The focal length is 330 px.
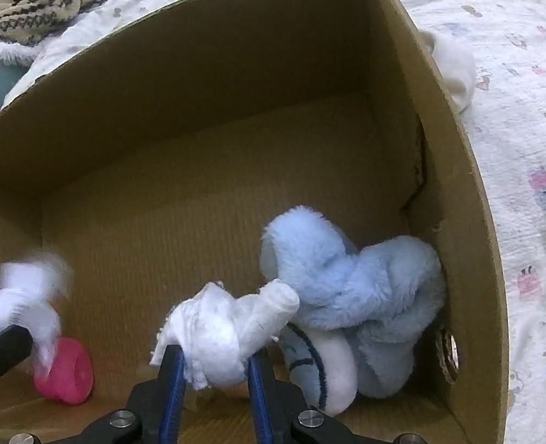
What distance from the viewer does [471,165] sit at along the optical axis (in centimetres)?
7.7

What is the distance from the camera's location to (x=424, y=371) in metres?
0.144

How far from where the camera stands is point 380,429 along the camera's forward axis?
111 millimetres

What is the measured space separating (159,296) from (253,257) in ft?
0.217

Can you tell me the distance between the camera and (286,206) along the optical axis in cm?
19.2

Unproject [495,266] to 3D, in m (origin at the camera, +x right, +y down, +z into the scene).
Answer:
(0.059, 0.009, 0.073)

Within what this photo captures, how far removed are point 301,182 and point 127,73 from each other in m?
0.112

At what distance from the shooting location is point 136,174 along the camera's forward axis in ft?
0.722

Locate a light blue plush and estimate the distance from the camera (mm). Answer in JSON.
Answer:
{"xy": [357, 288], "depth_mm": 116}

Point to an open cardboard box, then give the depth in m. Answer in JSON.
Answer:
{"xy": [475, 200], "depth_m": 0.079}

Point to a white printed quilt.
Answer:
(545, 88)

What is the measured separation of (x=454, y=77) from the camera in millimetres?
179

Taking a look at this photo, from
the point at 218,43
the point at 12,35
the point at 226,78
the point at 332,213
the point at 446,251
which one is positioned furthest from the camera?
the point at 12,35

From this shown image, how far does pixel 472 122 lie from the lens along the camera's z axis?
0.692ft

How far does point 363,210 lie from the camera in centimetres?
18.2

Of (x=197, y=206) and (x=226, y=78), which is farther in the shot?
(x=197, y=206)

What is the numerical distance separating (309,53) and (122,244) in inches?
6.70

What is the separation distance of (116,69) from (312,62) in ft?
0.322

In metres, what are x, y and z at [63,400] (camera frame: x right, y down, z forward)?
(-0.140, 0.118, 0.167)

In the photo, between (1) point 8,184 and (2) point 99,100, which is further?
(1) point 8,184

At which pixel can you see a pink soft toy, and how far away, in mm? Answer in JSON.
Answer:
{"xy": [62, 371], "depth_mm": 165}
